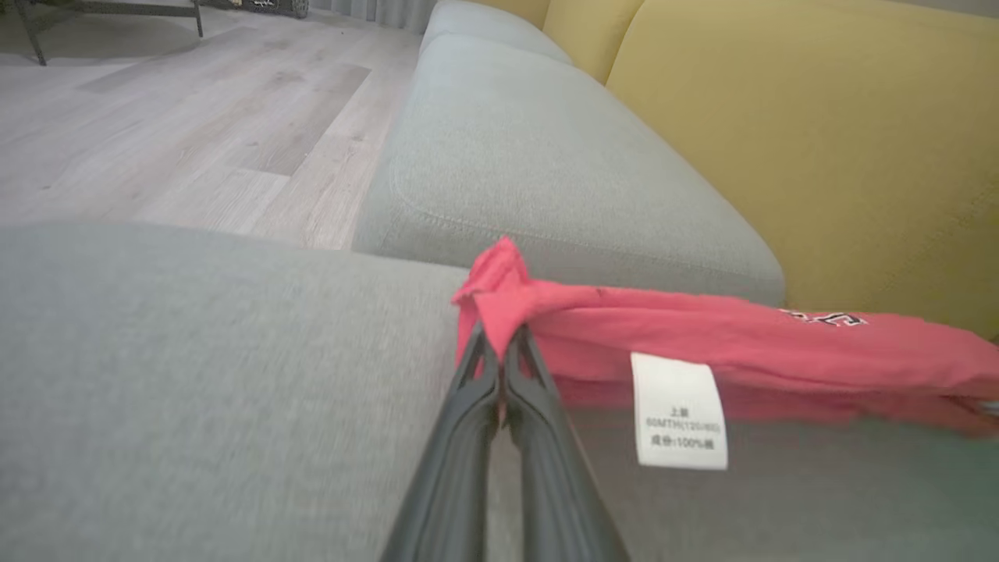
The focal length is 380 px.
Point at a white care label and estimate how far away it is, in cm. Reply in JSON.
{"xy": [680, 409], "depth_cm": 10.8}
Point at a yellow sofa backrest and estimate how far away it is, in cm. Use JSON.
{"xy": [819, 133], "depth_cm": 53.2}
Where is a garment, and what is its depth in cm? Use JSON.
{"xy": [702, 332], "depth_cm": 12.6}
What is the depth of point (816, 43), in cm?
55.9
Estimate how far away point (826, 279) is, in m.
0.501
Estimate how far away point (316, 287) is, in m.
0.219
